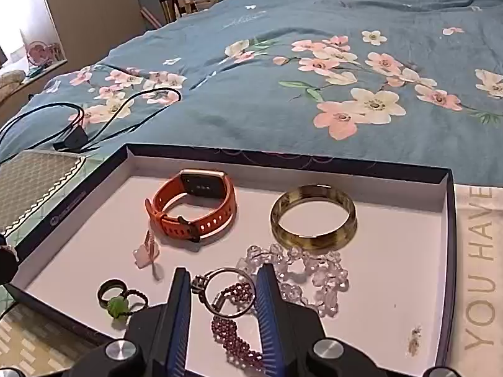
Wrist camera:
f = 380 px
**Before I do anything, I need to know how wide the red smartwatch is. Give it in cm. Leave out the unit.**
6.8

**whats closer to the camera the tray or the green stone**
tray

